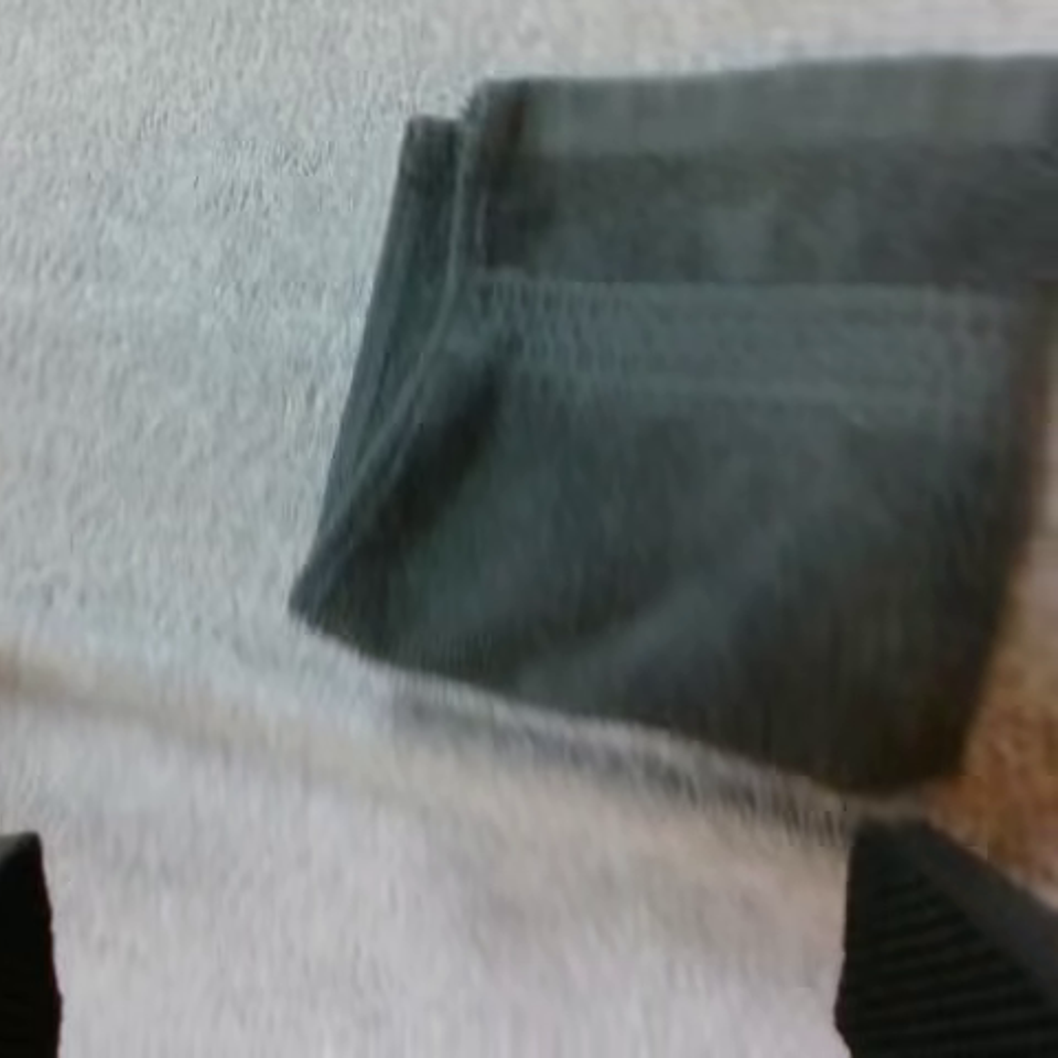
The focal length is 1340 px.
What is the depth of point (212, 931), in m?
0.376
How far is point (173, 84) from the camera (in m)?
0.405
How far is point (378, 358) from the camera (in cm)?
36.7
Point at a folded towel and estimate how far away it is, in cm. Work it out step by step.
Pixel: (706, 422)
Endpoints: (620, 719), (782, 67)
Apparent span = √((782 − 620)² + (719 − 67)²) = 672 px
Real span ≈ 16.1 cm
Depth = focal length × real span ÷ apparent span = 1340 × 16.1 ÷ 672 = 32.1 cm
